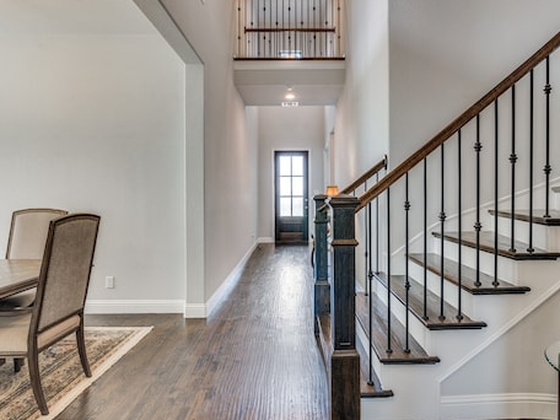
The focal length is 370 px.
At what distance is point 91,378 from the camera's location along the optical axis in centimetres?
256

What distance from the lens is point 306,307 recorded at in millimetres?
3974

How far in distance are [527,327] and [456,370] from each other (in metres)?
0.43

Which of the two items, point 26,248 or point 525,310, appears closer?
point 525,310

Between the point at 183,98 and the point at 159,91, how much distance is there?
256mm

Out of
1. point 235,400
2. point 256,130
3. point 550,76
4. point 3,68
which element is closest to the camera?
point 235,400

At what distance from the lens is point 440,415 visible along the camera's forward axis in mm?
1933

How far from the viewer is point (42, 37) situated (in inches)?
148

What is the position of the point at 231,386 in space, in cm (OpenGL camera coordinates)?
(-29, -109, -239)

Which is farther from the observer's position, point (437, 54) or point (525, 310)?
point (437, 54)

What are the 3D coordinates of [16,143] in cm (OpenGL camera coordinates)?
(-260, 67, -386)

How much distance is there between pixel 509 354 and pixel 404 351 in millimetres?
544

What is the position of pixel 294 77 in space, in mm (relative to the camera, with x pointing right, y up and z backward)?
(212, 1886, -5242)

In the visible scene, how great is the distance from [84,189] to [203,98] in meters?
1.51

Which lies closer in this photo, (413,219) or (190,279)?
(413,219)

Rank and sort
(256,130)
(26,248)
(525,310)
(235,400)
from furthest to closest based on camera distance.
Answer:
(256,130), (26,248), (235,400), (525,310)

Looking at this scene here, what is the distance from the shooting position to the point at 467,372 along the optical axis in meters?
1.92

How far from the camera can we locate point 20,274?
8.30 feet

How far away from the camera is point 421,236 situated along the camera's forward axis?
294 centimetres

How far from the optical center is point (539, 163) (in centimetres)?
276

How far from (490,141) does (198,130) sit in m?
2.58

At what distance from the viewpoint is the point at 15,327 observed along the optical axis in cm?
222

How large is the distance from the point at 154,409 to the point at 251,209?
5.95 meters
